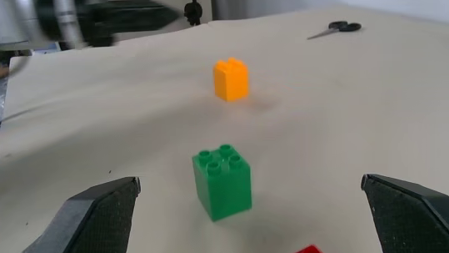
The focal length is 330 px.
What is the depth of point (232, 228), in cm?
21.8
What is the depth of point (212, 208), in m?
0.21
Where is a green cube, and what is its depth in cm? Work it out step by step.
Position in the image: (222, 172)
Endpoints: (215, 150), (233, 214)
Apparent size = sqrt((233 - 215)^2 + (214 - 150)^2) = 66 px
Physical size ≈ 4.5 cm
Distance = focal length * physical size / apparent size = 330 * 4.5 / 66 = 22.5 cm
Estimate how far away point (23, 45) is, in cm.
30.6
